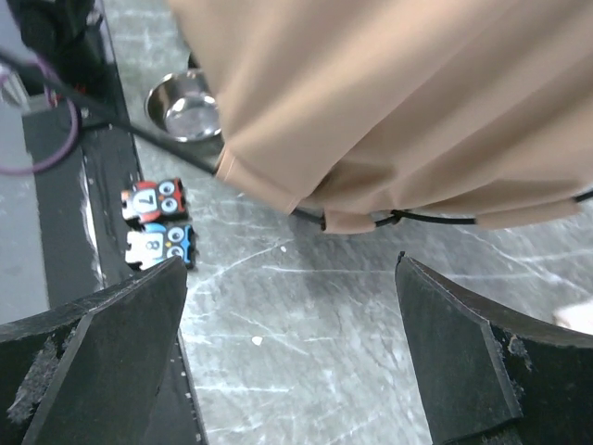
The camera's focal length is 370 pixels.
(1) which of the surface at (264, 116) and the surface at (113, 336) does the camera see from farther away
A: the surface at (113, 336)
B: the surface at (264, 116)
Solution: B
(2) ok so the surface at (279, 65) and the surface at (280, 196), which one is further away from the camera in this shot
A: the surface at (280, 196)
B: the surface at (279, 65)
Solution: A
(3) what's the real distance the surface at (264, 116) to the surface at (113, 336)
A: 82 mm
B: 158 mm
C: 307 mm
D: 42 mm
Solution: B
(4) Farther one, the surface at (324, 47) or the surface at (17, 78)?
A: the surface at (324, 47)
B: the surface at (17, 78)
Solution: B
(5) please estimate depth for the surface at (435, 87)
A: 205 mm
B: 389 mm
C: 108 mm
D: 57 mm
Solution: A
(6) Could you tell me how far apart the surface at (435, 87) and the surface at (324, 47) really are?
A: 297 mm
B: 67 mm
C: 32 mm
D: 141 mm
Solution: B
